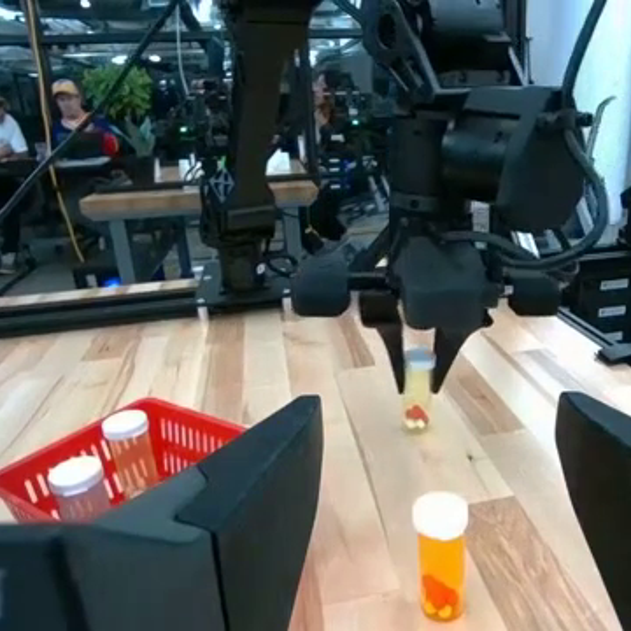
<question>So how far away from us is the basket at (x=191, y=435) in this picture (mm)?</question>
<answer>approx. 384 mm</answer>
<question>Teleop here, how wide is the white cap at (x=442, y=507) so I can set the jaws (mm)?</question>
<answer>approx. 26 mm</answer>
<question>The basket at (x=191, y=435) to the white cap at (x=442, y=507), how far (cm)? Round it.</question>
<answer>approx. 19 cm</answer>
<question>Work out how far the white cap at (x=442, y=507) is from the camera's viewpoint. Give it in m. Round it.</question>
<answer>approx. 0.27 m</answer>
